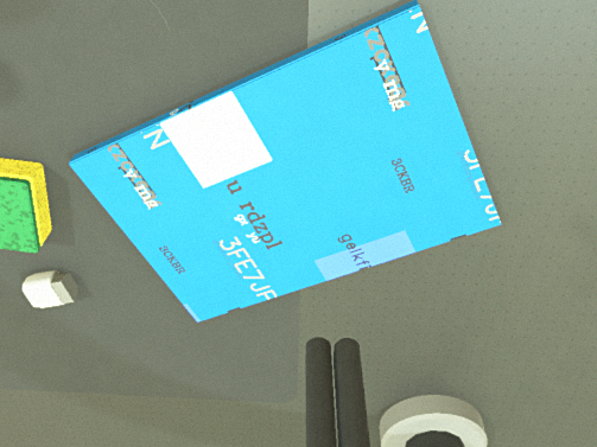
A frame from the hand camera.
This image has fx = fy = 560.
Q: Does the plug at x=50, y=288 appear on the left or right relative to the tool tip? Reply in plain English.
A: For the plug at x=50, y=288, it's left.
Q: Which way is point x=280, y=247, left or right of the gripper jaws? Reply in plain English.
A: Looks like left.
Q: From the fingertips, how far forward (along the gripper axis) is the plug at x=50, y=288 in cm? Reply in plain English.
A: 20.1 cm along the approach axis.
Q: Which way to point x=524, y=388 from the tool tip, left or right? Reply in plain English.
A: Hmm, right.
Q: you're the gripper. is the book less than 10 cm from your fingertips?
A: No.
